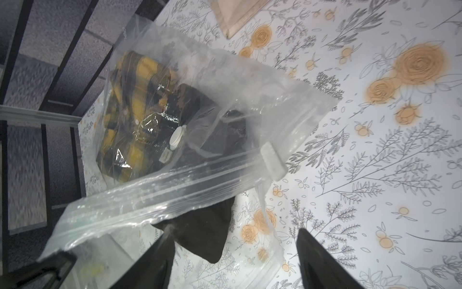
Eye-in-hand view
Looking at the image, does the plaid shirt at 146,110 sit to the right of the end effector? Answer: Nope
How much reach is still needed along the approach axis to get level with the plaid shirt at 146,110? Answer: 32.2 cm
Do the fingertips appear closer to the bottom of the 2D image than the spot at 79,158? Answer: Yep
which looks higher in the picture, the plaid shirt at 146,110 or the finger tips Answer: The plaid shirt at 146,110
